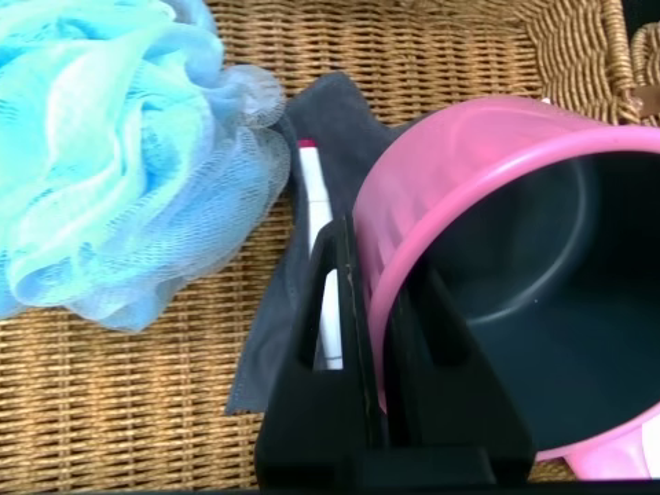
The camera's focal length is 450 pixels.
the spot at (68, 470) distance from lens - 204 millimeters
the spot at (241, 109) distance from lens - 162 millimeters
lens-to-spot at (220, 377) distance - 226 millimeters
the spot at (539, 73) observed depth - 299 millimeters
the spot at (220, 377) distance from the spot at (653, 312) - 187 millimeters
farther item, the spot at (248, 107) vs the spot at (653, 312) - The spot at (248, 107)
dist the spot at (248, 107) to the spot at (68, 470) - 186 millimeters
